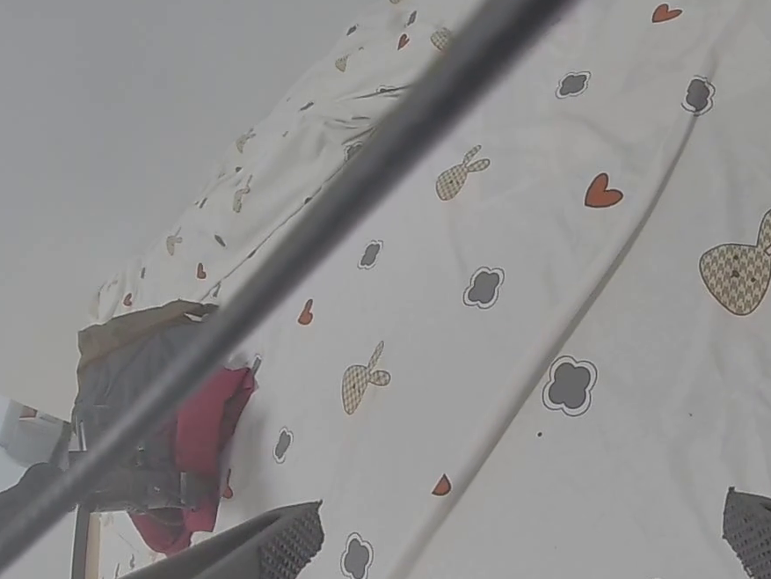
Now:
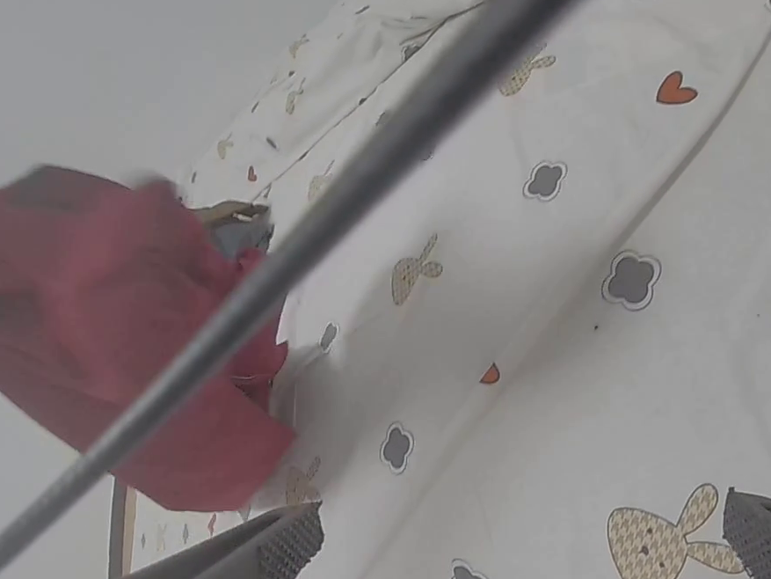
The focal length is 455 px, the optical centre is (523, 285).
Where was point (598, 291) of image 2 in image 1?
[539, 399]
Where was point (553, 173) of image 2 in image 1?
[491, 279]
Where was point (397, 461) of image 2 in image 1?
[358, 573]
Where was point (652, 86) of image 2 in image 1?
[581, 189]
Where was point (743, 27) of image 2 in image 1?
[663, 126]
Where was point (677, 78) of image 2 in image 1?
[603, 180]
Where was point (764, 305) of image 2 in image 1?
[696, 404]
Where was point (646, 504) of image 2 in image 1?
out of view
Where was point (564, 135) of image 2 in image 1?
[500, 240]
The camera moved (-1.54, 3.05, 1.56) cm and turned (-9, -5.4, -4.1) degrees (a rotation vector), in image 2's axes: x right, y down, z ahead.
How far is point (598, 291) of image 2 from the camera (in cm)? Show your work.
In image 1: (539, 399)
Lens distortion: small
Corrected for the turn = (539, 399) rotated by (9, 5.4, 4.1) degrees = (576, 328)
Disparity in y = 328 - 291 = 37 px
Pixels from centre = 328 - 285 = 43 px
Depth = (focal length × move down - pixels from centre × move ahead) / disparity = (455 × 3.05 - 43 × 1.56) / 37 = (1387.75 - 67.08) / 37 = 1320.67 / 37 = 35.7 cm
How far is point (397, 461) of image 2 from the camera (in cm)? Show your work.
In image 1: (358, 573)
Lens distortion: too large to triangulate
Depth by eye ≈ 40.3 cm
